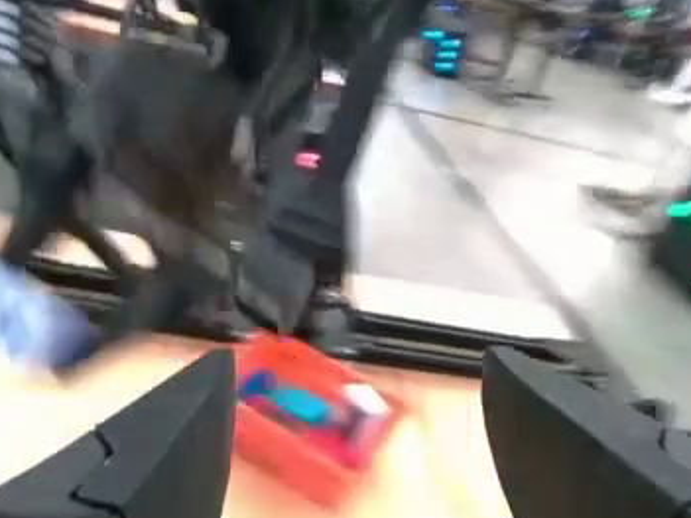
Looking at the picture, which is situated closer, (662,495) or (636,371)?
(662,495)

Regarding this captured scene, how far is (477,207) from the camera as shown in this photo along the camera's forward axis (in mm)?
3692

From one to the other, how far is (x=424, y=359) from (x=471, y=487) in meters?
0.165

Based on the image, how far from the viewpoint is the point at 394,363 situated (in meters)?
0.701

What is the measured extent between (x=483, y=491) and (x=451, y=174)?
365.6cm

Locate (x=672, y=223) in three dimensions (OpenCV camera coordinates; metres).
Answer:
(1.755, -0.190, 3.552)

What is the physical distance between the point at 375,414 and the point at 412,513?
0.286ft

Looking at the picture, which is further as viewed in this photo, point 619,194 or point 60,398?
point 619,194

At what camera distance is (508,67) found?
6159 mm

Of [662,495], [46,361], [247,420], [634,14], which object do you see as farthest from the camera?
[634,14]

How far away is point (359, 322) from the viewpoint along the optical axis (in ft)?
2.389

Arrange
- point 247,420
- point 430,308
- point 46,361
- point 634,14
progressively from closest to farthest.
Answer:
point 46,361
point 247,420
point 430,308
point 634,14

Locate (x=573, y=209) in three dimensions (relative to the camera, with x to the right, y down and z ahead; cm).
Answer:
(141.9, -30.7, 408.9)

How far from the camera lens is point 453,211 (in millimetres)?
3562

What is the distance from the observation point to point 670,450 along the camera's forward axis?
0.232 ft

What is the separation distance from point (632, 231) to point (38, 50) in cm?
353.7

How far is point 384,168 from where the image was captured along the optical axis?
3.821 metres

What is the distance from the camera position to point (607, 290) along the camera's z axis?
320.4 cm

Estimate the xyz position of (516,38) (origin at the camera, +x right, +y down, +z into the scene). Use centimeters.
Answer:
(155.4, -201.4, 596.2)

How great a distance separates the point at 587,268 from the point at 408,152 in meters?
1.413

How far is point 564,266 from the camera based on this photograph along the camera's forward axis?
3.301 meters

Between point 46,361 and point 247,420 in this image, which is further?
point 247,420

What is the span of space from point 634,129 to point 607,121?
0.260m
